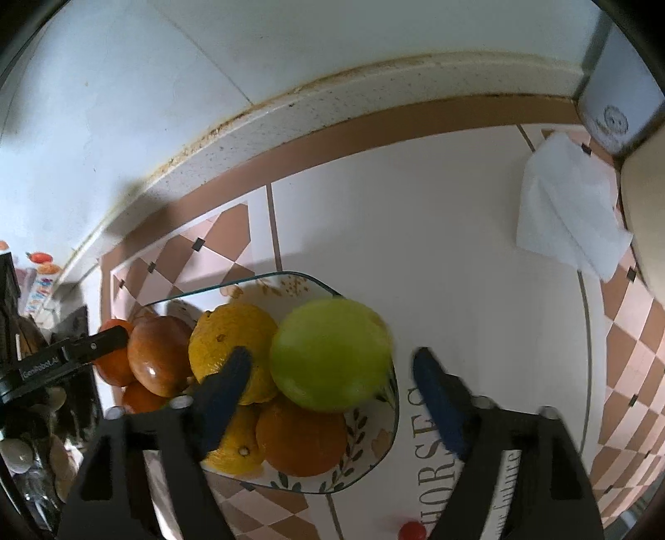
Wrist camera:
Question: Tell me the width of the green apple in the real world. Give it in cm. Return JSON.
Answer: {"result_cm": 5.9}

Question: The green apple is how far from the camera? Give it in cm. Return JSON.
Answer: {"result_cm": 10.7}

